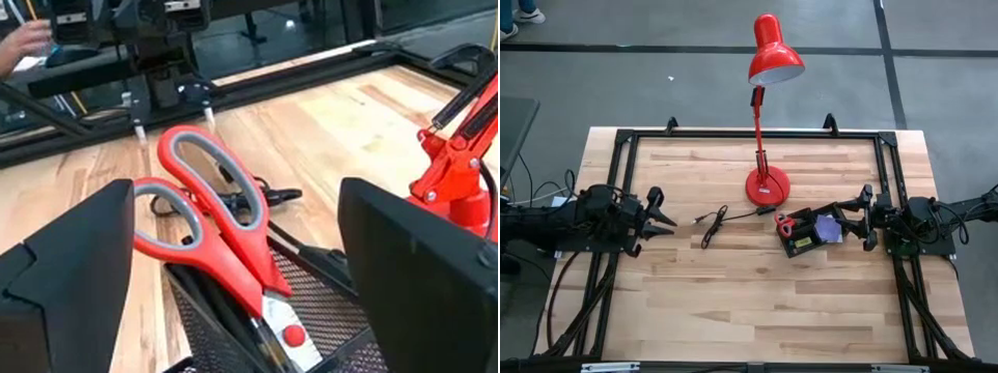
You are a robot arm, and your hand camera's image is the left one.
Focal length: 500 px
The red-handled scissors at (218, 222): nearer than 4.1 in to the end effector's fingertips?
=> no
